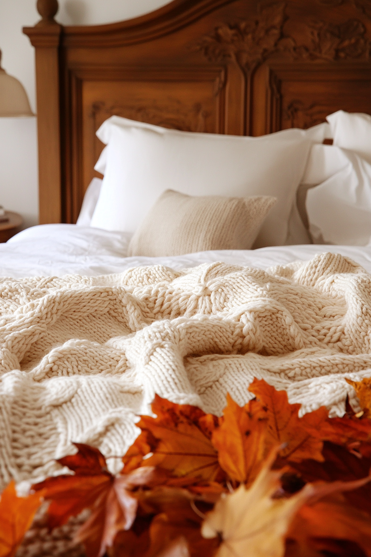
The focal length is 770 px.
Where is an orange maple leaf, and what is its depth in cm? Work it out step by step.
Position in the image: (176, 441)
Edges: (137, 425), (217, 454)
Span in the image = sqrt((217 - 137)^2 + (454 - 425)^2) = 85 px
Actual span ≈ 11.5 cm
Distance = focal length * actual span / span in the image = 770 * 11.5 / 85 = 104.2 cm
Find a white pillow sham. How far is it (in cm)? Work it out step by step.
Position in the image: (197, 171)
Edges: (100, 170), (304, 166)
Span in the image = sqrt((304 - 100)^2 + (170 - 166)^2) = 204 px
Actual span ≈ 61.7 cm
Distance = focal length * actual span / span in the image = 770 * 61.7 / 204 = 232.9 cm
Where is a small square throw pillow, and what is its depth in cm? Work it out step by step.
Position in the image: (199, 224)
Edges: (133, 236), (275, 202)
Span in the image = sqrt((275 - 133)^2 + (236 - 202)^2) = 146 px
Actual span ≈ 39.3 cm
Distance = focal length * actual span / span in the image = 770 * 39.3 / 146 = 207.3 cm
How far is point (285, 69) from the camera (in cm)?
250.6
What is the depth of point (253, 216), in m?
2.096
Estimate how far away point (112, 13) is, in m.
2.709
